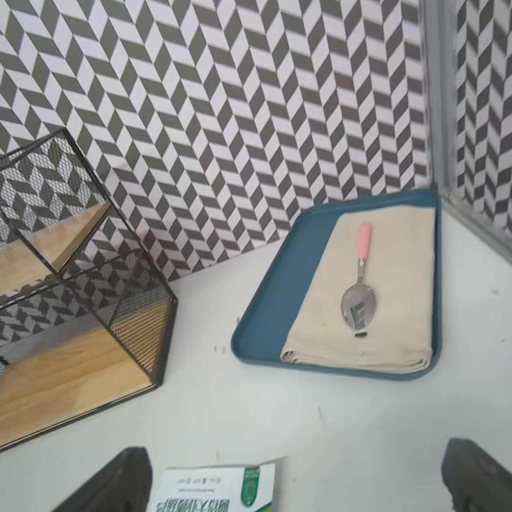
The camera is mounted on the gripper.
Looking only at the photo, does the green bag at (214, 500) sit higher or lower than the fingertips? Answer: lower
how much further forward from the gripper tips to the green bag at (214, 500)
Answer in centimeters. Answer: 8
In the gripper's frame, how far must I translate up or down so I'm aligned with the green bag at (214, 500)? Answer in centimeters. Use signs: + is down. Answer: 17
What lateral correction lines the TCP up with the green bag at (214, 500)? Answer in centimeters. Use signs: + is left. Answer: 4
